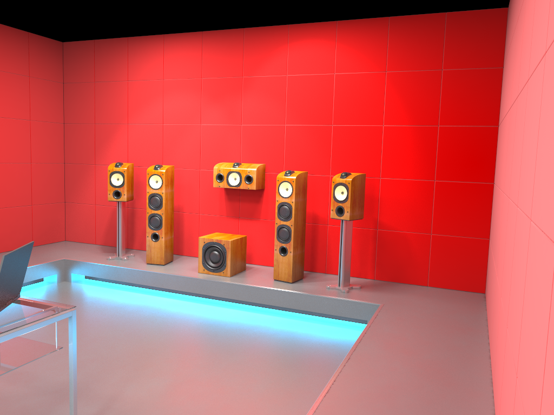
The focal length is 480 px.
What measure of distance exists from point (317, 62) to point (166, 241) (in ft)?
7.84

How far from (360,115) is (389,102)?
297 millimetres

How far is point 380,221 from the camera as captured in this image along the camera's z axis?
4.64 meters

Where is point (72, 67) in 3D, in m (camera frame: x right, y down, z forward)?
(-2.53, -1.73, 5.93)

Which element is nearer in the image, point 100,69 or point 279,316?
point 279,316

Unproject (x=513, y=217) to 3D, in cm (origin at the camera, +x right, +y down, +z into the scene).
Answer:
(102, 4, 206)

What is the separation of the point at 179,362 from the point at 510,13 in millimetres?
3548

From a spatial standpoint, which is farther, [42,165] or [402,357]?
[42,165]

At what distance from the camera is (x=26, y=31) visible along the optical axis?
5482mm

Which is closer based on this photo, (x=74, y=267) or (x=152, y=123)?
(x=74, y=267)

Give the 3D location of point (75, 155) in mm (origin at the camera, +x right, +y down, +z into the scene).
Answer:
(-2530, -649, 6024)

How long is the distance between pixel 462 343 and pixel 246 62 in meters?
3.43

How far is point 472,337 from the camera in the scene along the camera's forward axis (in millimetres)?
3239

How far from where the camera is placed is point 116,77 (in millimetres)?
5685

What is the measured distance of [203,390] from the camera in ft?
9.49

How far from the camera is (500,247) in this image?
279cm

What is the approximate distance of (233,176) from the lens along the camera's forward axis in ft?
16.3

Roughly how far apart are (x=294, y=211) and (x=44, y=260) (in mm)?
2765

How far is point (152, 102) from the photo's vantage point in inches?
217

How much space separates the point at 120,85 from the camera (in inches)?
223

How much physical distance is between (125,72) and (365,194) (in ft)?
10.4

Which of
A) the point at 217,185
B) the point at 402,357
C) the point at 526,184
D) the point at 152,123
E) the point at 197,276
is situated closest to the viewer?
the point at 526,184

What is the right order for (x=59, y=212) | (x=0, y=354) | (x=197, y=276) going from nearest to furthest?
(x=0, y=354)
(x=197, y=276)
(x=59, y=212)
